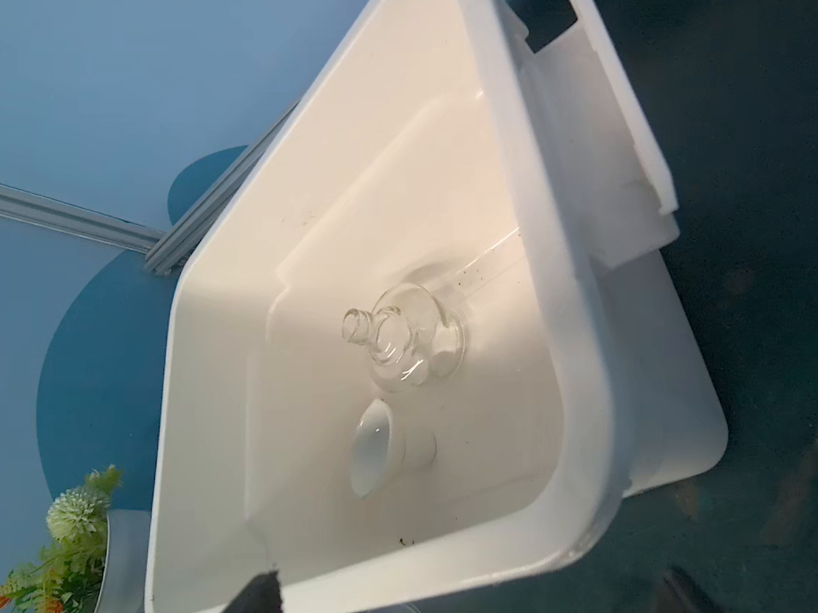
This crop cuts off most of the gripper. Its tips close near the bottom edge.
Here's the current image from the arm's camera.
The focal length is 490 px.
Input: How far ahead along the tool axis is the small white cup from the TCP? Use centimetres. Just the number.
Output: 23.1
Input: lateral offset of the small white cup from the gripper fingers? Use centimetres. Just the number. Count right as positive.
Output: -4.2
